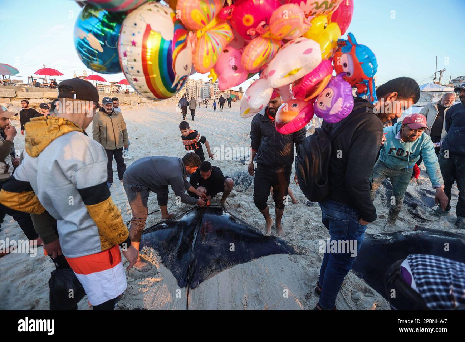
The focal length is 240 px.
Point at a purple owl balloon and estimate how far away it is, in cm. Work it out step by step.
Pixel: (334, 100)
Edges: (325, 121), (345, 72)
Span in the image = √((345 - 325)² + (121 - 72)²) = 53 px
Real span ≈ 31.5 cm
Distance from the camera = focal length × real span / span in the image = 240 × 31.5 / 53 = 142.6 cm
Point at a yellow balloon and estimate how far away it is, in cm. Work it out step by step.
Pixel: (324, 35)
Edges: (317, 15), (332, 56)
Span in the image = √((332 - 317)² + (56 - 15)²) = 44 px
Real span ≈ 26.9 cm
Distance from the camera = focal length × real span / span in the image = 240 × 26.9 / 44 = 146.7 cm
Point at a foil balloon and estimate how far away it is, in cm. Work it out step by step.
Pixel: (98, 39)
Edges: (92, 4), (102, 72)
Span in the image = √((102 - 92)² + (72 - 4)²) = 69 px
Real span ≈ 35.1 cm
Distance from the camera = focal length × real span / span in the image = 240 × 35.1 / 69 = 122.1 cm
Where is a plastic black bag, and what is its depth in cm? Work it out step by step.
Pixel: (64, 286)
Edges: (59, 255), (68, 309)
Span in the image = √((68 - 59)² + (309 - 255)²) = 55 px
Real span ≈ 34.2 cm
Distance from the camera = focal length × real span / span in the image = 240 × 34.2 / 55 = 149.2 cm
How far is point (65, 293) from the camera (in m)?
1.50
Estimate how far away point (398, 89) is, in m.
1.48
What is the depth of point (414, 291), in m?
1.03
